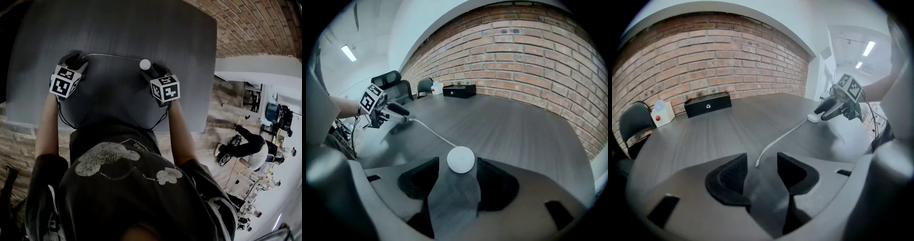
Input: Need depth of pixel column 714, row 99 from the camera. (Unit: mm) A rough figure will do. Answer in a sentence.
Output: The distance between the lens and pixel column 714, row 99 is 317 millimetres.
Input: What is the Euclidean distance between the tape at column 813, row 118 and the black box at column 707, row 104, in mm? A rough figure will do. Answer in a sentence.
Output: The real-world distance between the tape at column 813, row 118 and the black box at column 707, row 104 is approximately 488 millimetres.
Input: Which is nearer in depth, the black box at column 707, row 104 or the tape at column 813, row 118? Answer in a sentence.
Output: Of the black box at column 707, row 104 and the tape at column 813, row 118, the camera is closer to the tape.
